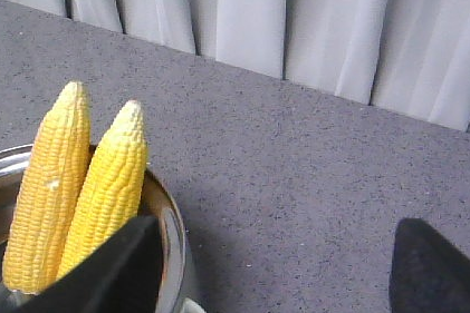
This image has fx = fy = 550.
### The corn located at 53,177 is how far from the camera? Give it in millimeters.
442

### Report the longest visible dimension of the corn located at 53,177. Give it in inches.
6.9

